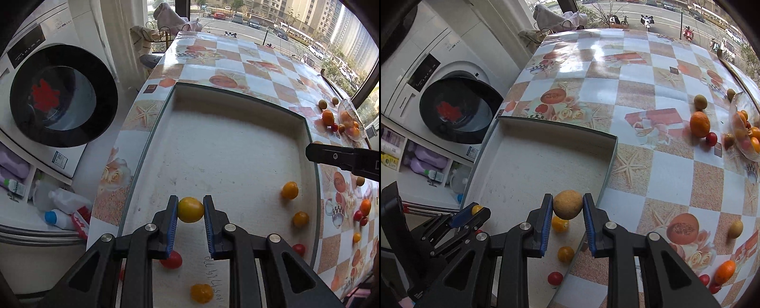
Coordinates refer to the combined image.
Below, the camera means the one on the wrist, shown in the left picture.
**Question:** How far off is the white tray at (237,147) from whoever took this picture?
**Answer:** 18.1 centimetres

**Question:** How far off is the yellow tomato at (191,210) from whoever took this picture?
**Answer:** 10.9 centimetres

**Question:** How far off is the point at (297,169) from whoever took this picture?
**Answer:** 17.2 centimetres

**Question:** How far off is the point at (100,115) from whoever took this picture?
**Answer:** 46.6 centimetres

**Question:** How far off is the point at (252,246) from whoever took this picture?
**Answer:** 6.3 centimetres

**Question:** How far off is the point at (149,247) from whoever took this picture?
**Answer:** 6.4 centimetres

